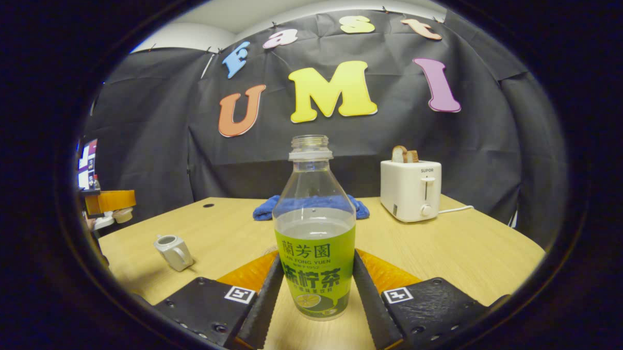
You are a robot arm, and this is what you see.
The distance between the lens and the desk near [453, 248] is 0.204m.
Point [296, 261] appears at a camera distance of 0.102m.
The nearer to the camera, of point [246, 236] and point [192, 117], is point [246, 236].
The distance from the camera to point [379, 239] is 0.298m.
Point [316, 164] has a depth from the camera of 0.116m.
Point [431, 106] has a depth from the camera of 0.494m.
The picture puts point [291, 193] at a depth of 0.114m.
